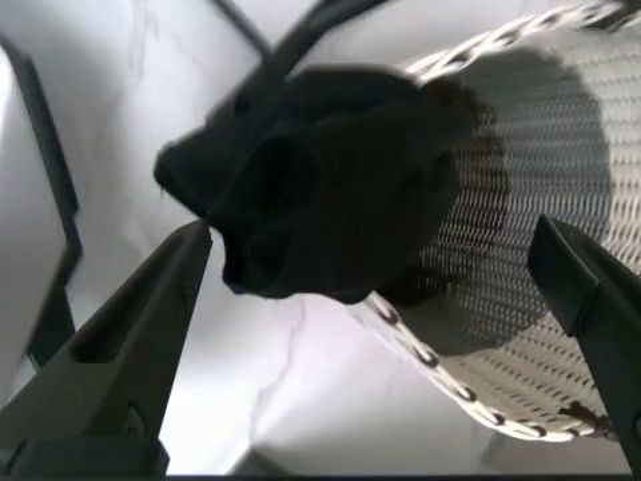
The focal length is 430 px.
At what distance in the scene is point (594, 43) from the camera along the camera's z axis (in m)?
0.378

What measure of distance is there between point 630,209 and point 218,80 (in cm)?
57.2

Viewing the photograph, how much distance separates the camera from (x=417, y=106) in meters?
0.195

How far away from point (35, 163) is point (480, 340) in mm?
457

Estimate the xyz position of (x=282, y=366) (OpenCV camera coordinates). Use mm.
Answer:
(-63, 211, 724)

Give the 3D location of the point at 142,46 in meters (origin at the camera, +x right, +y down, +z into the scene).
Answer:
(-0.222, -0.242, 0.544)

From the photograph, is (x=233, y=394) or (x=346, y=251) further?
(x=233, y=394)

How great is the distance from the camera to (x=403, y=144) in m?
0.184

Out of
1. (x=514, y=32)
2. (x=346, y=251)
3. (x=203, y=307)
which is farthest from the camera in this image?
(x=203, y=307)

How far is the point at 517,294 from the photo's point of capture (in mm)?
564

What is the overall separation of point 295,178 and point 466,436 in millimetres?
1002

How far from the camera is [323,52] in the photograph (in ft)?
2.122

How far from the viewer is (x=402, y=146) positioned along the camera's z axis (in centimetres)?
18.4

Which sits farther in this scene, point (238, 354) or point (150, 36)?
point (238, 354)

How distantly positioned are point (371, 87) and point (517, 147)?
0.508m

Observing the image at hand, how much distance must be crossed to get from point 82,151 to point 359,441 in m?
0.691

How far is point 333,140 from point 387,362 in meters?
0.724

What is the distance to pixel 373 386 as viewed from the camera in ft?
2.695

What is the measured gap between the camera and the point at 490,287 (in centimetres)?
60.2

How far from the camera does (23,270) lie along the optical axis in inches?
12.99

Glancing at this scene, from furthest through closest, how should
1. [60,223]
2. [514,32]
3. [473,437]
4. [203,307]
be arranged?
[473,437] → [203,307] → [60,223] → [514,32]

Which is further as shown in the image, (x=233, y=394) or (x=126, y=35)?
(x=233, y=394)

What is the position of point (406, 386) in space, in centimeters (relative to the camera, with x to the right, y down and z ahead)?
(17.3, 29.4, 85.9)
